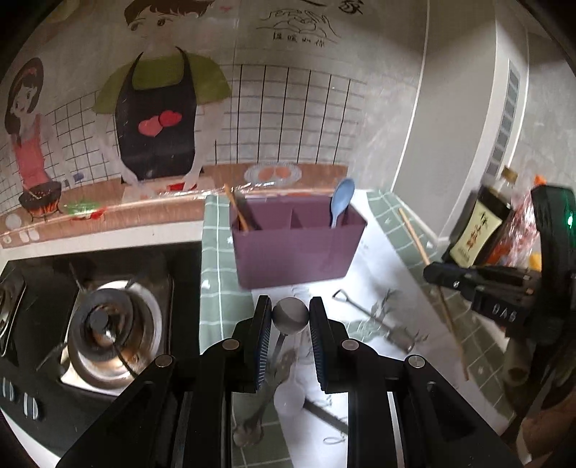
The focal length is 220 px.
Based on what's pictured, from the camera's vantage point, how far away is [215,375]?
0.060 metres

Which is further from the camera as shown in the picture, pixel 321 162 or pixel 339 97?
pixel 321 162

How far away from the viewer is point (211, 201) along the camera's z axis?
0.403m

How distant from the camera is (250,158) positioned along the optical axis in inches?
15.70

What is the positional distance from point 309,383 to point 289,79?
18.27 inches

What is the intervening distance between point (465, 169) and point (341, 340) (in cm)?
41.7

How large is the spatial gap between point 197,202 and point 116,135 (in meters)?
0.226

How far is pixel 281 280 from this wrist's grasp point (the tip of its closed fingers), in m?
0.197

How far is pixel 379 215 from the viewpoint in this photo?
1.587 feet

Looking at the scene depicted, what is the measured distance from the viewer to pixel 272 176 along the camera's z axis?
0.436 metres

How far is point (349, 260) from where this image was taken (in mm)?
339

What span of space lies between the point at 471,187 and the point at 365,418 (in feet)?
1.520

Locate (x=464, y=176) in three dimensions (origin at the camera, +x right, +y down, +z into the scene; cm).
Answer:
(33.0, -12.5, 30.4)

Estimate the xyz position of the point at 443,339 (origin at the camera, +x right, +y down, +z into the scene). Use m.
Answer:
(0.254, 0.158, 0.271)

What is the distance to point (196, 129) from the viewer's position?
1.096 feet

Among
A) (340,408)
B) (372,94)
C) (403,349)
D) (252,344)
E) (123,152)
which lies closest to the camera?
(252,344)

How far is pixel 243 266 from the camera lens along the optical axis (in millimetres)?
293

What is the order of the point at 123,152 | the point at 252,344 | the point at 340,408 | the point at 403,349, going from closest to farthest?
the point at 252,344
the point at 340,408
the point at 403,349
the point at 123,152

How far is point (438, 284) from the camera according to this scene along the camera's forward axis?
169mm

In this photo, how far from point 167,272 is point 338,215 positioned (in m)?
0.288

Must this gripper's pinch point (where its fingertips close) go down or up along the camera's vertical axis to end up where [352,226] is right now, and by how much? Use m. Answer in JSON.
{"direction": "up", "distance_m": 0.057}

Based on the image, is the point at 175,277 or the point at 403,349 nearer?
the point at 403,349

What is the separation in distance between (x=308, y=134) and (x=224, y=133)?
16.1 cm

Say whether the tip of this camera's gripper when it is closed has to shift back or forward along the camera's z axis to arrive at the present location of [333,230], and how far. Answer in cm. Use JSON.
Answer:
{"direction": "forward", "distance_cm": 15.6}

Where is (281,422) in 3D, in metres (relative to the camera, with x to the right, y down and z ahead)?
(-0.008, 0.198, 0.185)

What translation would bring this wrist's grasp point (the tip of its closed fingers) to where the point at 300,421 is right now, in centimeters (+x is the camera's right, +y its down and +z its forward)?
(1.3, 16.4, 5.8)

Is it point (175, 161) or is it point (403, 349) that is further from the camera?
point (175, 161)
